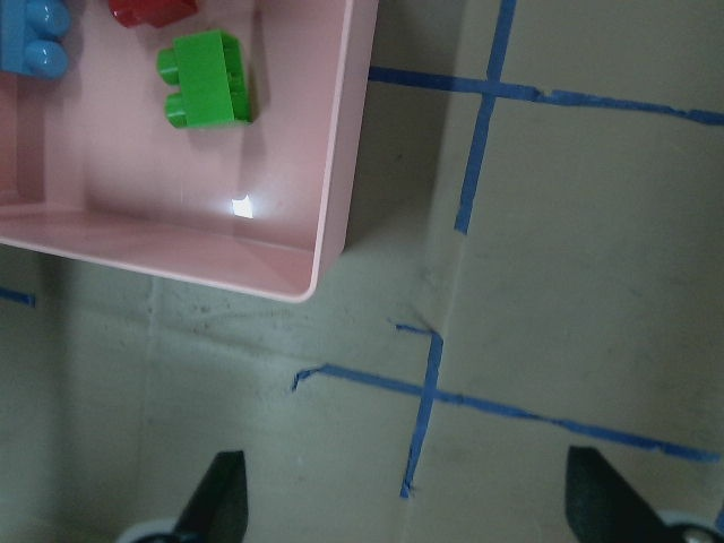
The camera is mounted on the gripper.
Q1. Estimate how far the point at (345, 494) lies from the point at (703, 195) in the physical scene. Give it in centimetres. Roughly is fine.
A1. Approximately 37 cm.

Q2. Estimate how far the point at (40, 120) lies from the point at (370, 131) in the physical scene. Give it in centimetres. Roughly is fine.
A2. Approximately 29 cm.

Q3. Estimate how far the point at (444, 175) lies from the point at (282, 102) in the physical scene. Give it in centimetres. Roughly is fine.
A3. Approximately 14 cm.

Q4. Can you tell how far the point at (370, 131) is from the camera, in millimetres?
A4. That's 394 mm.

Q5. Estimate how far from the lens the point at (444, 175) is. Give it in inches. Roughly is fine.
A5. It's 15 in away.

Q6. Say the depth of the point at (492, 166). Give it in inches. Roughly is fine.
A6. Looks like 15 in.

